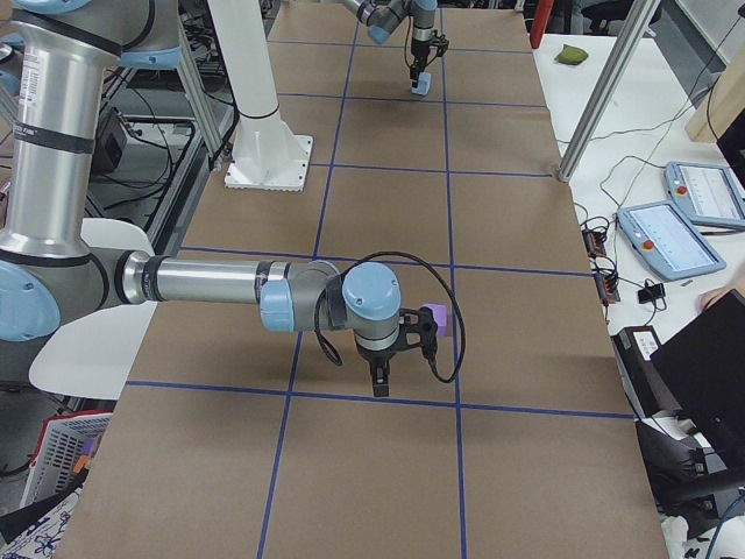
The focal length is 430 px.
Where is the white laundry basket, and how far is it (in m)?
(66, 443), 1.657 m
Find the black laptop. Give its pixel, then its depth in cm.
(702, 366), 86.8 cm
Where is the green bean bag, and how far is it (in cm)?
(572, 55), 203.6 cm
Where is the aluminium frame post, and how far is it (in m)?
(638, 20), 1.017 m
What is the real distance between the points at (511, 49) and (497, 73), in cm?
23.2
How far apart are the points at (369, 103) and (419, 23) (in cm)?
32.7
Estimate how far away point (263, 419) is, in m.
0.986
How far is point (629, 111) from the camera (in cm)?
184.5
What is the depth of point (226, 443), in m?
0.956
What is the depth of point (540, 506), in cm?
88.3
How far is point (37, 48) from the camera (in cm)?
52.2
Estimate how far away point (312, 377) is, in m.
1.043
